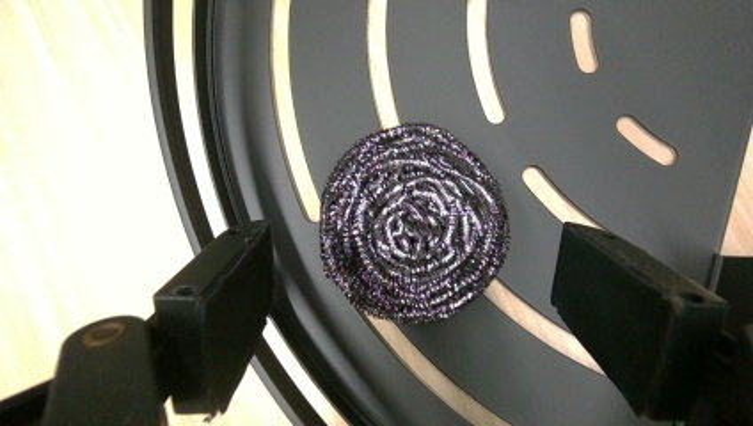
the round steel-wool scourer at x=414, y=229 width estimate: 6 centimetres
